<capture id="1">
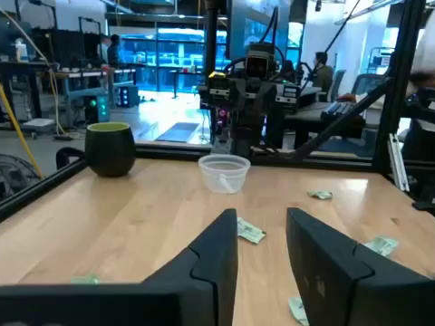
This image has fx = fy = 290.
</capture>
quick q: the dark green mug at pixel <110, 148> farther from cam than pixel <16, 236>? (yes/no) yes
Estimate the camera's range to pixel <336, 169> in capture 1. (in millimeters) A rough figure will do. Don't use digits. seven hundred forty-four millimetres
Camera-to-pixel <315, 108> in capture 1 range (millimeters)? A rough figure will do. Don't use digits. one thousand three hundred thirty-three millimetres
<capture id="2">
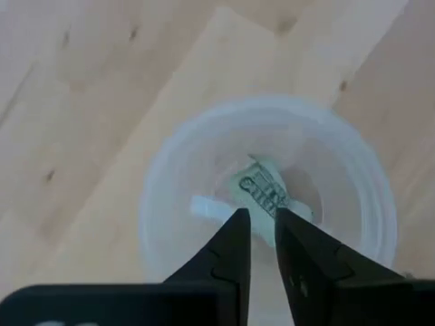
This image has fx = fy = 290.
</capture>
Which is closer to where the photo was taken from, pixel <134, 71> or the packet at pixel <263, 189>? the packet at pixel <263, 189>
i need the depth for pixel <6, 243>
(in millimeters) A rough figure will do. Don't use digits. two hundred two millimetres
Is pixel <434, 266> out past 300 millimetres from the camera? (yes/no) no
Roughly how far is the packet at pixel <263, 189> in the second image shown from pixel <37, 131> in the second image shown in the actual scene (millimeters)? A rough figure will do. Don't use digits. one hundred fifty-six millimetres
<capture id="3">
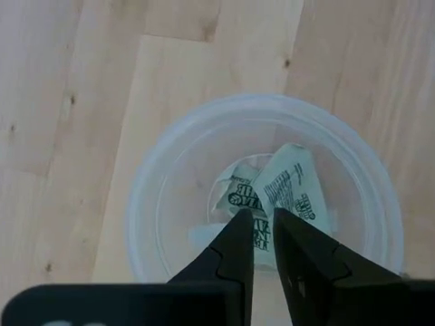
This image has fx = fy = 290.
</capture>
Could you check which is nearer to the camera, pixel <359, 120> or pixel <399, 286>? pixel <399, 286>
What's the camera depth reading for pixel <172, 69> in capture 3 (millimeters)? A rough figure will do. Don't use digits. one hundred seventy-four millimetres
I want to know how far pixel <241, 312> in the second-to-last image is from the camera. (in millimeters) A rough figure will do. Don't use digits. sixty-four millimetres
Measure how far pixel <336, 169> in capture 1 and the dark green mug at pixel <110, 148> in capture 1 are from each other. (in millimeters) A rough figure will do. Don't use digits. five hundred forty-six millimetres
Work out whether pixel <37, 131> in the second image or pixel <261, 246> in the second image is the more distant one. pixel <37, 131> in the second image
